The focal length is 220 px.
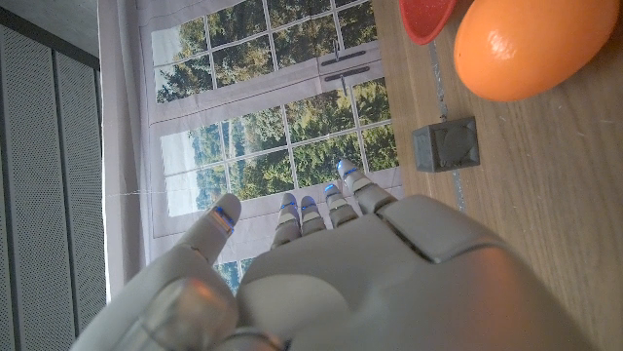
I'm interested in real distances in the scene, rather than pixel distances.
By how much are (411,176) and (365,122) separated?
19.2cm

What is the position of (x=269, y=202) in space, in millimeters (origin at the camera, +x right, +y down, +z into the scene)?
(-107, 58, 627)

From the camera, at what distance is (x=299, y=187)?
61.9 centimetres

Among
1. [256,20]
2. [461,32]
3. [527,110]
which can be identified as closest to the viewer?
[461,32]

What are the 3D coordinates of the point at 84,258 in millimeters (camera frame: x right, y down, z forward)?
(-1175, 381, 1152)

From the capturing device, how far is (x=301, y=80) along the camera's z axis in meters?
0.642

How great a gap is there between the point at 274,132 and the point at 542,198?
22.08 inches

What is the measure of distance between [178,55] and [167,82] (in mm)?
90

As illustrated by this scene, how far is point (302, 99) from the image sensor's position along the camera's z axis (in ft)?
2.093

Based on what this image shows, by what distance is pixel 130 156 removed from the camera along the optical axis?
692 mm

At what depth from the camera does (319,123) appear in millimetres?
626

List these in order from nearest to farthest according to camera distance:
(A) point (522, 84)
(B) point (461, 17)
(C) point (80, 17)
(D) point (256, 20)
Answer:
(A) point (522, 84) → (B) point (461, 17) → (D) point (256, 20) → (C) point (80, 17)

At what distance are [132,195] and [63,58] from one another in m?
1.187

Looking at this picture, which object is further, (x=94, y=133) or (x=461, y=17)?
(x=94, y=133)

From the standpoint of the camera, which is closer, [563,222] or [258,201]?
[563,222]

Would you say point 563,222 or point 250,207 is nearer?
point 563,222

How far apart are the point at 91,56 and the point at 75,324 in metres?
1.408

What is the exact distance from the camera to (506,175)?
8.86 inches

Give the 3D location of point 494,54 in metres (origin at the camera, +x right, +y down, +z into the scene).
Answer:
(0.118, -0.072, 0.136)

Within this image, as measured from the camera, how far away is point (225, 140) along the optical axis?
0.661 metres

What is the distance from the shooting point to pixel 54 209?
107.6cm

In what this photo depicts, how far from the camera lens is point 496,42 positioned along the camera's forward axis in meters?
0.133

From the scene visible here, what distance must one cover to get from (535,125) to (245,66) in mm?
680
